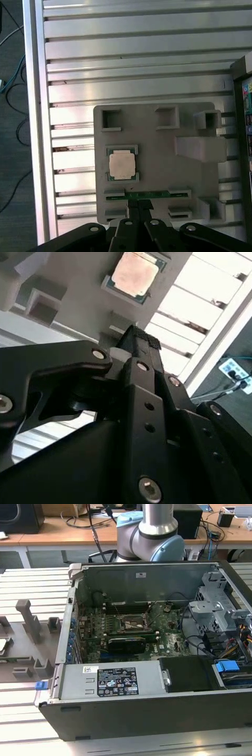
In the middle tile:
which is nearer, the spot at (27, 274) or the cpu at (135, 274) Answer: spot at (27, 274)
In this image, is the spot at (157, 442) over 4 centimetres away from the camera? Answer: Yes
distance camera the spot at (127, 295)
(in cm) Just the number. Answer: 34
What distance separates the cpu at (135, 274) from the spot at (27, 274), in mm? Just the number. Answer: 119
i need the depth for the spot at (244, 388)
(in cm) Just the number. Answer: 143
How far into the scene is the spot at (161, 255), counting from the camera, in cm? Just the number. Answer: 31
